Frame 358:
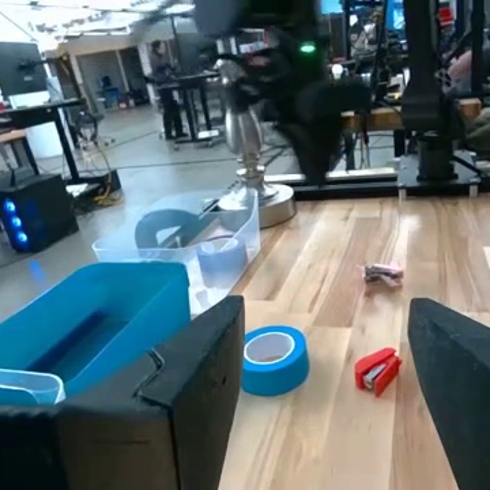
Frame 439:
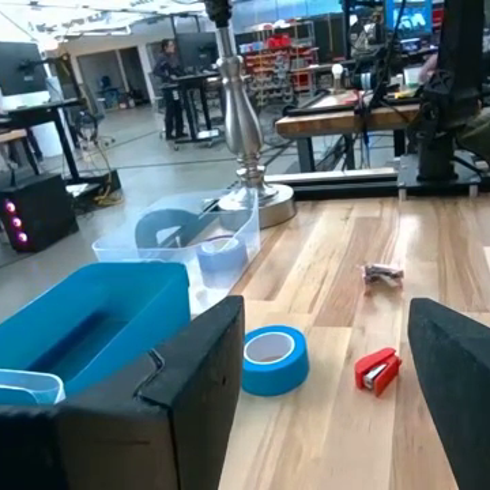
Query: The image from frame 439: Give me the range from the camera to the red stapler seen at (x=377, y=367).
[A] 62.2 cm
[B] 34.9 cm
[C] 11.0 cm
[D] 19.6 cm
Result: B
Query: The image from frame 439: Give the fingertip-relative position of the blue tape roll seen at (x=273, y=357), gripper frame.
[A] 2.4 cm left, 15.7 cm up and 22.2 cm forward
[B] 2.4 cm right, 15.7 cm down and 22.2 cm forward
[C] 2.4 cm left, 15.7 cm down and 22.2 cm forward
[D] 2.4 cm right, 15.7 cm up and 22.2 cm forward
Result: C
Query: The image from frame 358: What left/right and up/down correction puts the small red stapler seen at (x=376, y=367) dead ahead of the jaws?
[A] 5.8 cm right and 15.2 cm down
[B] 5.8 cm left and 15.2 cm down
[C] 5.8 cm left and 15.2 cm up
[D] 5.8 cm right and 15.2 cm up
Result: A
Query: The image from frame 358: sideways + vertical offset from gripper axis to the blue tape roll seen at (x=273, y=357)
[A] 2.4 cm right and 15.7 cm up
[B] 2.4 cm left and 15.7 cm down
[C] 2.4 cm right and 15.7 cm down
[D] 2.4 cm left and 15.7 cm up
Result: B
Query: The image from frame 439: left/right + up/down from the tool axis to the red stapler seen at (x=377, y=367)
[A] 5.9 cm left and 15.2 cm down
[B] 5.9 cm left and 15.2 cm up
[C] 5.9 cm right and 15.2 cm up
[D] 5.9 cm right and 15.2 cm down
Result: D
